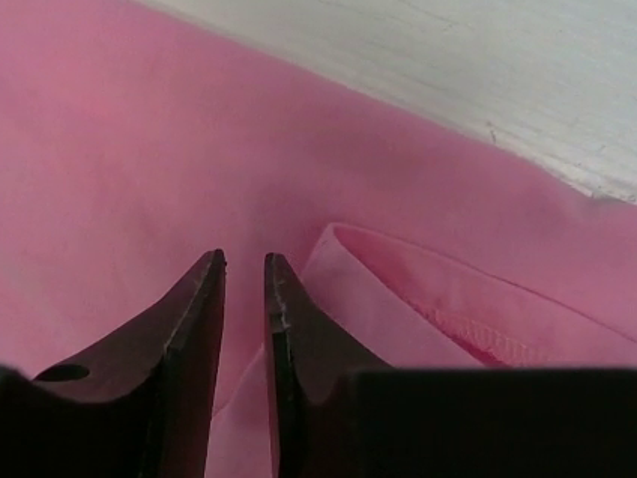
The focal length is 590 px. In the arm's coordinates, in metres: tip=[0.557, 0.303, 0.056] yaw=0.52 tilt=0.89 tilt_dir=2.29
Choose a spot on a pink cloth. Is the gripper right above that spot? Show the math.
Pink cloth: at (21, 146)
Spot straight below the gripper: (269, 255)
Gap right in the picture ≈ -0.084 m
Gap up in the picture ≈ 0.033 m
Picture right, in the arm's axes = (cos(yaw), sin(yaw)) = (cos(0.52), sin(0.52)) = (0.868, 0.497)
Picture up, in the arm's axes = (-sin(yaw), cos(yaw)) = (-0.497, 0.868)
Move = gap right * picture right + gap up * picture up = -0.084 * (0.868, 0.497) + 0.033 * (-0.497, 0.868) = (-0.089, -0.013) m
New position = tip + move = (0.557, 0.303) + (-0.089, -0.013) = (0.468, 0.290) m
Length of the move = sqrt((-0.089)^2 + (-0.013)^2) = 0.090 m
Lined up (within 0.02 m)? 0.090 >= 0.02, so no
